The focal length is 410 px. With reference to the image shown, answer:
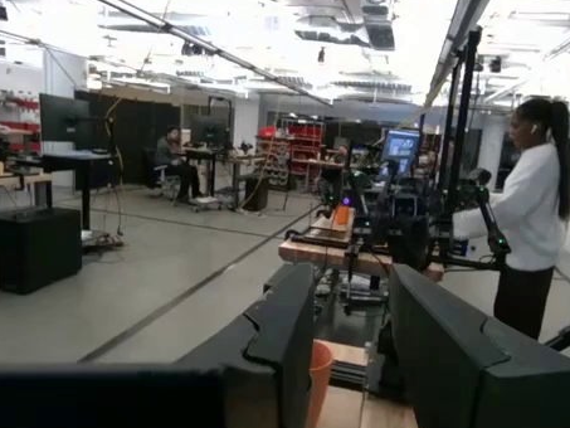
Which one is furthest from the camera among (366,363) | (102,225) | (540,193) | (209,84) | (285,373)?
(209,84)

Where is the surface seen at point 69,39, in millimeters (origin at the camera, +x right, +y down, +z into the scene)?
(-2739, -2235, 5442)

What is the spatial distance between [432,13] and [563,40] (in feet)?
5.601

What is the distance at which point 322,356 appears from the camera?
0.538 meters

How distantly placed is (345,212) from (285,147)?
3808 mm

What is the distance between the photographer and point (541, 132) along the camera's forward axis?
1739mm

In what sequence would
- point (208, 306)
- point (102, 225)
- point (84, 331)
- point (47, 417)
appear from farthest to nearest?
point (102, 225) → point (208, 306) → point (84, 331) → point (47, 417)

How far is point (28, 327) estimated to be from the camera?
287.0 cm

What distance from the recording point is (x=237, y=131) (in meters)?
6.161

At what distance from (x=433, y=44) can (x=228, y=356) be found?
577.6 centimetres

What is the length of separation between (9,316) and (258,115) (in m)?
4.072

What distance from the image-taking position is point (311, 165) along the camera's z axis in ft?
20.113

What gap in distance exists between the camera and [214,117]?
6.043m

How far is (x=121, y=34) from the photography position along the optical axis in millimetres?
5542

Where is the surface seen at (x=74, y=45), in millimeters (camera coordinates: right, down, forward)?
(-2690, -2167, 5469)

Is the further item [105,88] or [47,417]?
[105,88]

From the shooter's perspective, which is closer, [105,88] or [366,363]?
[366,363]

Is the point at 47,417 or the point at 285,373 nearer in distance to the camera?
the point at 47,417

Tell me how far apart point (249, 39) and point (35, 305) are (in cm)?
398.9

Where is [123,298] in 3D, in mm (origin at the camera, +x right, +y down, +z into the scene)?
(-1278, 680, 3379)

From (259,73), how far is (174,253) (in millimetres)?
2849

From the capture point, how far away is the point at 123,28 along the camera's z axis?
213.23 inches

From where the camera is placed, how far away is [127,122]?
5.512m
